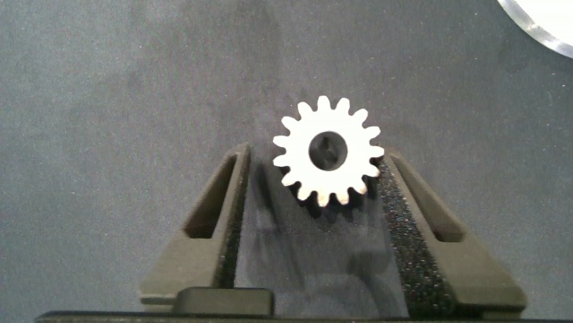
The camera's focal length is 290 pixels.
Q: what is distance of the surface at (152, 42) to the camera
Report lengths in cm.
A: I'd say 14.0 cm.
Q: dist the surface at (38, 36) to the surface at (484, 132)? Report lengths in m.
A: I'd say 0.222 m.
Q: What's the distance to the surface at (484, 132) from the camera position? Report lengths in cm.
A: Approximately 14.0 cm.
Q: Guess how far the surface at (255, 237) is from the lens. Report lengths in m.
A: 0.139 m or so.
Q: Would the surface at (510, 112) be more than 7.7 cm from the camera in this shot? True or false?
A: True
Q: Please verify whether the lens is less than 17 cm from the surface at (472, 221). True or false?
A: True
